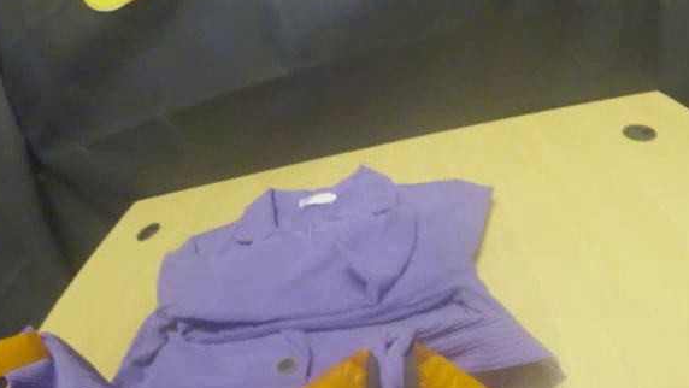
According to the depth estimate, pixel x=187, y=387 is 30.5 cm from the camera.
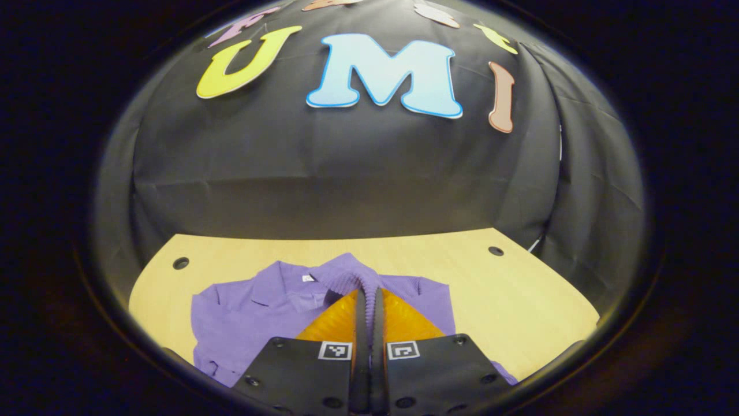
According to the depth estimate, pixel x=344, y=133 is 36.2 cm from the camera.
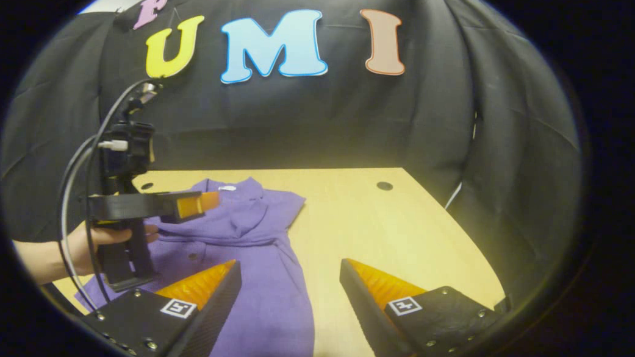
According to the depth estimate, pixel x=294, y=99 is 57.6 cm from the camera.
